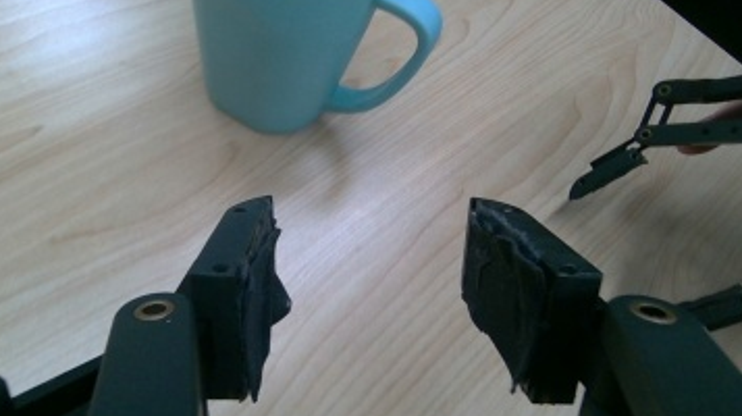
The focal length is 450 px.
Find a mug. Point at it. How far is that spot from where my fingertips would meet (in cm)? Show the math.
Where the fingertips would meet: at (366, 235), depth ~ 11.2 cm
Mug: at (287, 48), depth ~ 19.3 cm
Forward = object depth - fingertip depth = 19.3 - 11.2 = 8.1 cm
Right of the fingertips ~ -2.6 cm
Down from the fingertips ~ -7.8 cm
Distance = sqrt(forward**2 + right**2 + down**2) = sqrt(8.1**2 + (-2.6)**2 + (-7.8)**2) = 11.5 cm
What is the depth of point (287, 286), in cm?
21.1
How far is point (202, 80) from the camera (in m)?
0.255
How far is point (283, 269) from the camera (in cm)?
21.5
